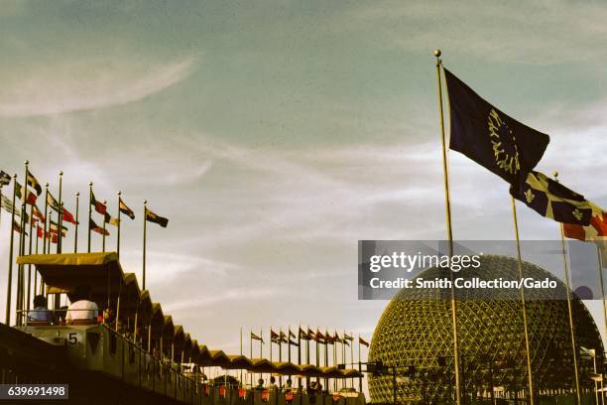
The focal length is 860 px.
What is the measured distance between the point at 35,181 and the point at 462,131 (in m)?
17.8

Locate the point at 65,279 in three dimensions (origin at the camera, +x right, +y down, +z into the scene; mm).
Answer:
(-6181, 2000, 22375)

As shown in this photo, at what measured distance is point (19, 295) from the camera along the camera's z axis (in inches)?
1161

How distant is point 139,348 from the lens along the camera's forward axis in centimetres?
2392

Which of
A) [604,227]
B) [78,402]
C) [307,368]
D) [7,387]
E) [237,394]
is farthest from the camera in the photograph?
[307,368]

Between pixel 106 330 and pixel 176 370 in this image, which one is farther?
pixel 176 370

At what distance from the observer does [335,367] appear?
64.3 m

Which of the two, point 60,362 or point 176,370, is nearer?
point 60,362

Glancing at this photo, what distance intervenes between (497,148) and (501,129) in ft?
2.43

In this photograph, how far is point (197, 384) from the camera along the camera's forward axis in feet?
122

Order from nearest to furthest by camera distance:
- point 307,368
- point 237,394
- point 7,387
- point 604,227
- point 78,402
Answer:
point 7,387, point 78,402, point 604,227, point 237,394, point 307,368

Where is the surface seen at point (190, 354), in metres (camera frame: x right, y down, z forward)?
(-5.13, 6.94, 39.22)

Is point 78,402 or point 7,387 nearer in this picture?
point 7,387

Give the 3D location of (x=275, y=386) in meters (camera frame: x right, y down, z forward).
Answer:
(-1.50, 9.76, 45.62)

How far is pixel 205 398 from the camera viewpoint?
37.4 m

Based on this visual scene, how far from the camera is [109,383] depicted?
21.9m

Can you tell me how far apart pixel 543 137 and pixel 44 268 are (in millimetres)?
14368

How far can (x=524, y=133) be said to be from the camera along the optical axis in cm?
2441

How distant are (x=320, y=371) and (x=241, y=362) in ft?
49.1

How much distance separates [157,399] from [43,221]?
28.9 ft

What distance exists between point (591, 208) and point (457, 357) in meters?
10.9

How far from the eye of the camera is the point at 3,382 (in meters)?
17.3

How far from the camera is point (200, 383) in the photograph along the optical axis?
3828cm
